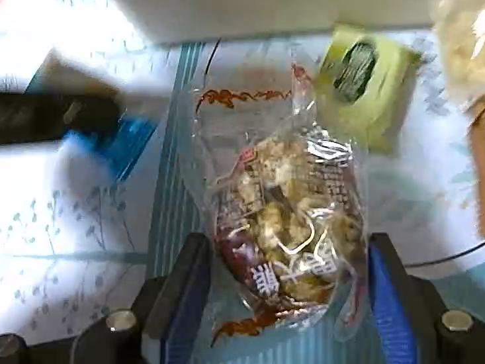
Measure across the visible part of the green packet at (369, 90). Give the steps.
Physical size ≈ 4.8 cm
Edge pixels: (319, 71), (407, 104)
Size in pixels = √((407 - 319)² + (104 - 71)²) = 94 px
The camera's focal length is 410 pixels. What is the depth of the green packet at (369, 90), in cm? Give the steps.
Depth = focal length · physical size / size in pixels = 410 · 4.8 / 94 = 20.9 cm
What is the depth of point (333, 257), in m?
0.103
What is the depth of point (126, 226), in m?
0.190
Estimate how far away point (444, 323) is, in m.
0.074
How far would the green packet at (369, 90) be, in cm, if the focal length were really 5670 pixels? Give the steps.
Depth = focal length · physical size / size in pixels = 5670 · 4.8 / 94 = 289.5 cm
